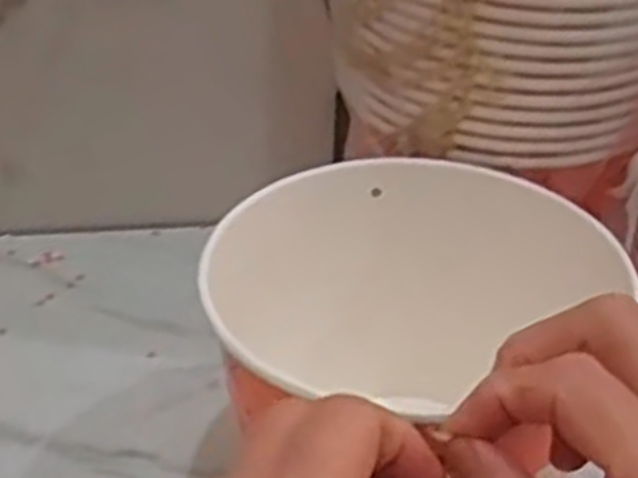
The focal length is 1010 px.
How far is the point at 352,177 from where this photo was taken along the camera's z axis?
1.494 ft

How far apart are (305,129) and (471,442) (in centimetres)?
35.5

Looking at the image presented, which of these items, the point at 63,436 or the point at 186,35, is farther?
the point at 186,35

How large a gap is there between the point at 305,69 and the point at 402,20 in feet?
0.517

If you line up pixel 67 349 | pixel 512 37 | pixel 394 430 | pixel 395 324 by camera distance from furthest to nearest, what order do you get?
pixel 67 349
pixel 395 324
pixel 512 37
pixel 394 430

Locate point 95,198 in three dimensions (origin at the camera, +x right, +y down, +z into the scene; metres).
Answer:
(-0.133, -0.025, 0.633)

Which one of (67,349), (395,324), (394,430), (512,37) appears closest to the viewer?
(394,430)

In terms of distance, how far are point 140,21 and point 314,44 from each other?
0.097 metres

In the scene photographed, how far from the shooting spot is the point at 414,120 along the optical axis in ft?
1.525

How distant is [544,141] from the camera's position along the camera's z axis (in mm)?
450

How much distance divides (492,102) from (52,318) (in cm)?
27.3

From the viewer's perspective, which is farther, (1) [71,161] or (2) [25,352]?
(1) [71,161]

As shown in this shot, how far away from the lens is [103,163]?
623 millimetres

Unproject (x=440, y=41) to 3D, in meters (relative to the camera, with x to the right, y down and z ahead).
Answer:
(0.053, -0.087, 0.440)

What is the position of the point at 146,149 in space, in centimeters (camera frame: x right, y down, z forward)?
(-10.1, -5.4, 62.2)

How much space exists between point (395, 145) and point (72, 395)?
20.2 cm

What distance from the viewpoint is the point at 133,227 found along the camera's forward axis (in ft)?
2.111

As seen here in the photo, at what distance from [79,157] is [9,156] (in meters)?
0.037

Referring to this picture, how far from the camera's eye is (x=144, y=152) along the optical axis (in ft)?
2.042

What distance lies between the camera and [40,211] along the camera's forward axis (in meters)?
0.631

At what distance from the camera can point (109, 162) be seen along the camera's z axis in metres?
0.623

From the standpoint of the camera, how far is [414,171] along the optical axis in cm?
45.2

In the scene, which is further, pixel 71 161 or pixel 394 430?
pixel 71 161
